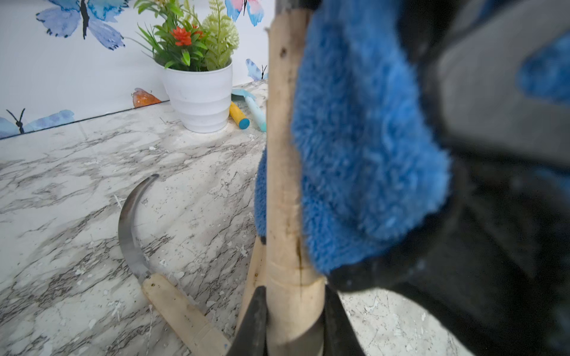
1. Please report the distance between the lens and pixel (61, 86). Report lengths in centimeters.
37.0 centimeters.
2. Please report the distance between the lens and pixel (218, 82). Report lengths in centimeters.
33.8 centimeters.
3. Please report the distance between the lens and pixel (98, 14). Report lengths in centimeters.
35.6 centimeters.
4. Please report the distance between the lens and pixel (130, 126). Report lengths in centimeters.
38.7 centimeters.
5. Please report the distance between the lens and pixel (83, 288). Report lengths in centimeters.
20.6 centimeters.
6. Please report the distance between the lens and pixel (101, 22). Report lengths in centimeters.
36.4 centimeters.
